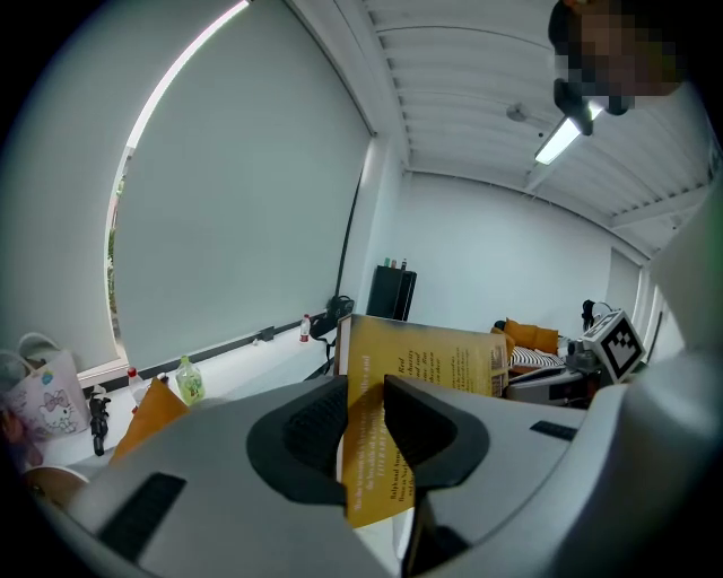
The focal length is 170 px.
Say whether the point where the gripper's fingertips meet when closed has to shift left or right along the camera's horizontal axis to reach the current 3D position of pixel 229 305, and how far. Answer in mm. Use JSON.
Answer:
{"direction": "left", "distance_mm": 697}

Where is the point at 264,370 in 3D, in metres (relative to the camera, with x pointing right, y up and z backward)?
(-0.520, -0.422, -0.782)

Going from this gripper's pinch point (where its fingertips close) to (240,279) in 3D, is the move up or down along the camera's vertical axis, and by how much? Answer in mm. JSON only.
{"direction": "up", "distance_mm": 115}

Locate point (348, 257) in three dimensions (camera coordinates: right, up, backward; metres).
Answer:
(-0.158, 0.359, -1.805)

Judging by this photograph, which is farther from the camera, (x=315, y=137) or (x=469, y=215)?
(x=469, y=215)

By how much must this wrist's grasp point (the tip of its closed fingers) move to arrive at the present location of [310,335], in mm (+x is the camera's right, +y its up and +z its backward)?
(-421, -294, -1161)

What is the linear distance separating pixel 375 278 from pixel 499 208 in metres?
2.188

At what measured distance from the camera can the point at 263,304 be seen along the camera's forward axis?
970 millimetres

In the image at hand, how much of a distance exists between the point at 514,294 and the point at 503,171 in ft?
6.057

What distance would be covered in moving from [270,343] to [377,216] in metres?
1.615

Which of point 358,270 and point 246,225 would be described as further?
point 358,270

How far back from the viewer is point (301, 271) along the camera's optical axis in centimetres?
123.6

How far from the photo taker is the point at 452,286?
234.3 cm

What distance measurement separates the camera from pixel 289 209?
0.964 metres

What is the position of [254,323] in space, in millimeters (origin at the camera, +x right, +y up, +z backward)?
(-661, -197, -929)

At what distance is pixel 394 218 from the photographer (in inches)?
95.57

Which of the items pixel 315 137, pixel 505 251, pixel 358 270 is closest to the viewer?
pixel 315 137

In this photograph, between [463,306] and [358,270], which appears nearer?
[358,270]

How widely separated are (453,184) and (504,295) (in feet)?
6.064

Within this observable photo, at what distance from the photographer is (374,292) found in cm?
215.6

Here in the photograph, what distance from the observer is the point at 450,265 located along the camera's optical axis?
7.651ft

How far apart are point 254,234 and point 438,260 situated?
231.9 cm

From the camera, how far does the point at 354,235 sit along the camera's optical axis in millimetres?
1765

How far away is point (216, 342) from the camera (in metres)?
0.701

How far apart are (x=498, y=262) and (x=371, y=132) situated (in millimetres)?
2427

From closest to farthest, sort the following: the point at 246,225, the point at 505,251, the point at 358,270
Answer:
the point at 246,225 < the point at 358,270 < the point at 505,251

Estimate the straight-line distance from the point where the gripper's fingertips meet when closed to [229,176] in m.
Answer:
0.948
